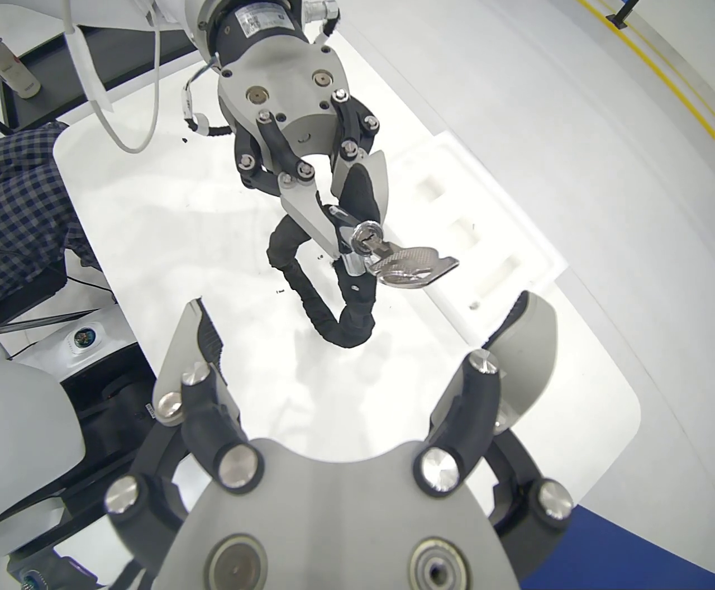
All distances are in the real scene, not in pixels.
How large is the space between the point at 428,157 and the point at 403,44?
4.722 ft

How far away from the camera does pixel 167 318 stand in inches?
15.16

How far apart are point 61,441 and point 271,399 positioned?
0.261 m

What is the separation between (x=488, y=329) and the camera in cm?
38.5

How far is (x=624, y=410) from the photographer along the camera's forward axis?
1.325 ft

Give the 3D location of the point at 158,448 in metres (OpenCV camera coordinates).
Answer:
(-0.053, 0.045, 0.071)

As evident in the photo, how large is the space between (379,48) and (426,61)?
0.259 m

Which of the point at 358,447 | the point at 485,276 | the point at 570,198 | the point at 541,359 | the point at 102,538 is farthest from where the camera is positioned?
the point at 570,198

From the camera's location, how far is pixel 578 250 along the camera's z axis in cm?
114.8

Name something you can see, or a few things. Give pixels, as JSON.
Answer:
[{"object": "black cable", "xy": [329, 323]}]

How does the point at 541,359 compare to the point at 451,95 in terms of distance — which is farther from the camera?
the point at 451,95

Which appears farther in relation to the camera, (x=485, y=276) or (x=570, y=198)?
(x=570, y=198)

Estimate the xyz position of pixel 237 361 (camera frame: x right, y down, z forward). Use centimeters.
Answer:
(-16.0, 10.6, 38.1)

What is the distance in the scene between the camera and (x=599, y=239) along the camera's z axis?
1.169 meters

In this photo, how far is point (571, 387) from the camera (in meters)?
0.407

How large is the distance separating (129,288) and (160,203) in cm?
14.5

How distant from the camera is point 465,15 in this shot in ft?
4.804

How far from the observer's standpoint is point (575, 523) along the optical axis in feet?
1.312
